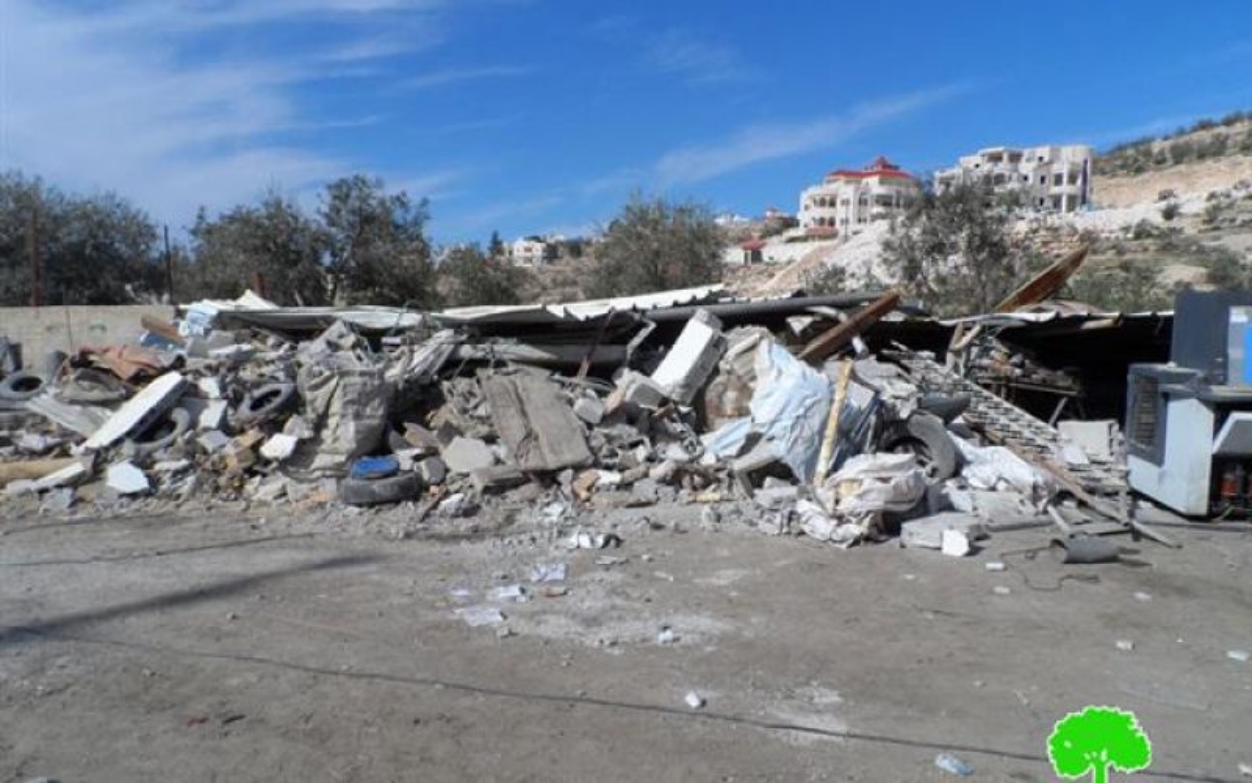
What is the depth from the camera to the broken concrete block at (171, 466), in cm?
879.7
